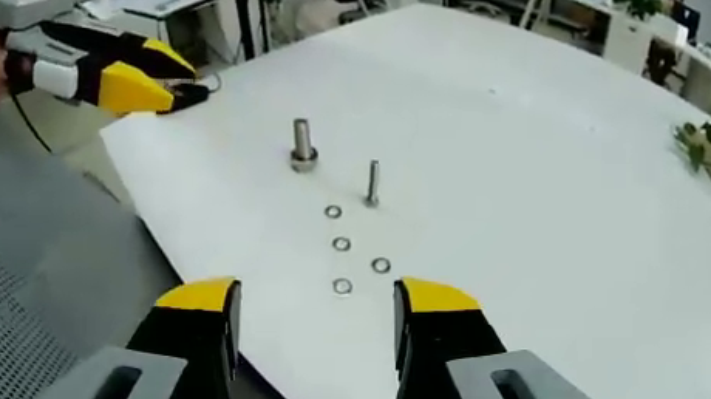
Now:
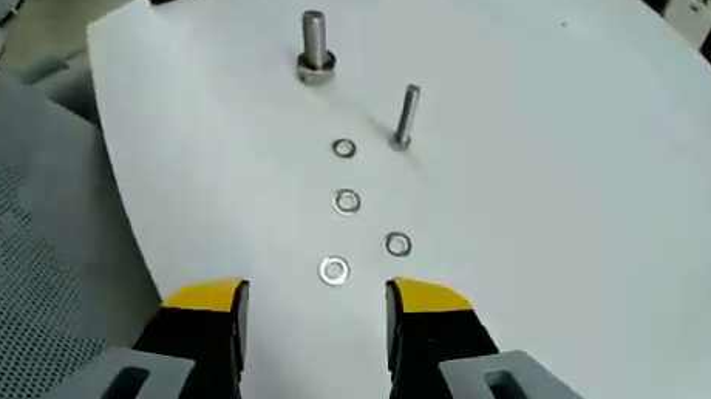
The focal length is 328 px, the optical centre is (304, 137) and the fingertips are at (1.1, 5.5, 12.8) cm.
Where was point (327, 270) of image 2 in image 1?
[336, 288]
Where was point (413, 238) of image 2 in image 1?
[391, 260]
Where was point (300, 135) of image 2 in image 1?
[297, 207]
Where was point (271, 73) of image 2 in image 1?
[269, 166]
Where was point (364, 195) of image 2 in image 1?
[352, 239]
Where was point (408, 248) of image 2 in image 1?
[388, 266]
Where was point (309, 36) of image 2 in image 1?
[298, 137]
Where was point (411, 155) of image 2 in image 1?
[384, 209]
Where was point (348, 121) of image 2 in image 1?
[334, 193]
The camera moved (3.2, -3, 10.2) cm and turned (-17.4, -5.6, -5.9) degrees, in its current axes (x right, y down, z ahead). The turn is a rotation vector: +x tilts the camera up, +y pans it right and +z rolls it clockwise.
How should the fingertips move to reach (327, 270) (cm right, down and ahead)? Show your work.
In image 1: (336, 288)
Lens distortion: too large to triangulate
Depth by eye ≈ 18.9 cm
Right of the camera ≈ 1.4 cm
Down from the camera ≈ 8.2 cm
From the fingertips = (right, down, depth) - fingertips = (1.4, 8.2, 18.9) - (1.1, 5.5, 12.8) = (0.3, 2.7, 6.1) cm
Between the fingers? no
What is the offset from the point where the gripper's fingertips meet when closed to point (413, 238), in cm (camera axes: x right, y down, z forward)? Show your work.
In image 1: (391, 260)
Lens distortion: too large to triangulate
Depth by eye ≈ 19.7 cm
Right of the camera ≈ 7.1 cm
Down from the camera ≈ 6.6 cm
From the fingertips = (right, down, depth) - fingertips = (7.1, 6.6, 19.7) - (1.1, 5.5, 12.8) = (6.0, 1.1, 6.9) cm
Between the fingers? no
